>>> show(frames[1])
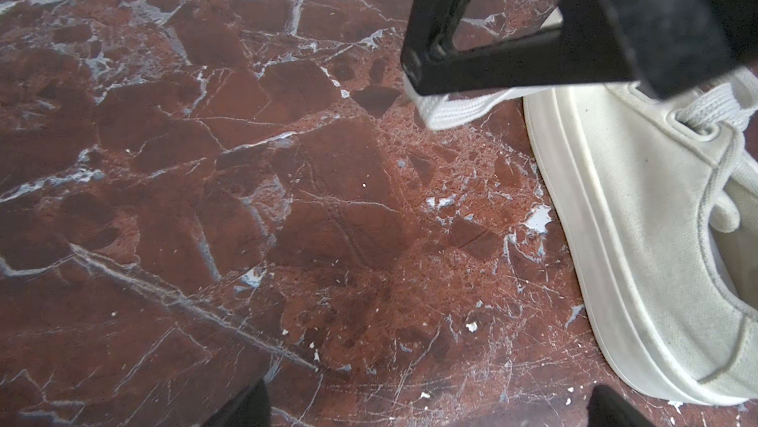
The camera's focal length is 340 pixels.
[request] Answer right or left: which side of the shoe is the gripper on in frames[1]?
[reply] left
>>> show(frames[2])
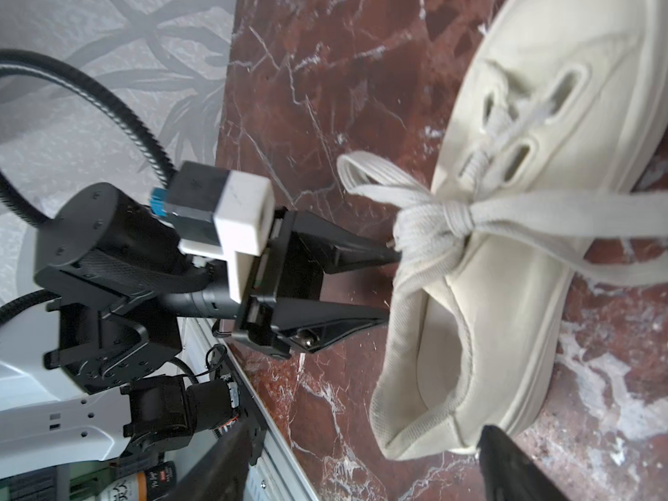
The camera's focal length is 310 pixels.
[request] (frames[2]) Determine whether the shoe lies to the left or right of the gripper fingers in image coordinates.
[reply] right
